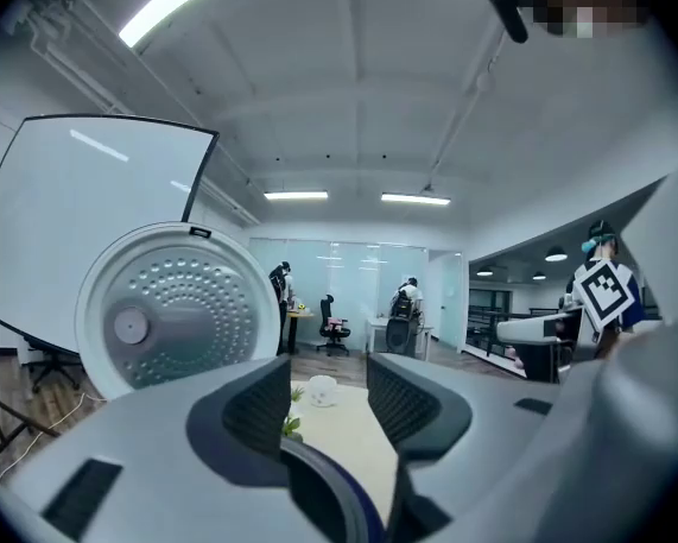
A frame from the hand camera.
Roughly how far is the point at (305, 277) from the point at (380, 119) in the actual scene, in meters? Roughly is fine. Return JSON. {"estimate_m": 3.35}
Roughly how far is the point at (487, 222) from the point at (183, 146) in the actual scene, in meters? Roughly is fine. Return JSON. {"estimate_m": 4.78}
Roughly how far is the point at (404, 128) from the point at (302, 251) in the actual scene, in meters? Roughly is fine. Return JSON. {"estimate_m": 3.18}
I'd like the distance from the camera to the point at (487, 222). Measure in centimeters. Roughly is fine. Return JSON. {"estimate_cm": 326}
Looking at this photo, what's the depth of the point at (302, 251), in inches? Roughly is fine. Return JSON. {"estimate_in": 161}
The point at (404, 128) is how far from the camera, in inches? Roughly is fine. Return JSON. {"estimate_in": 93}
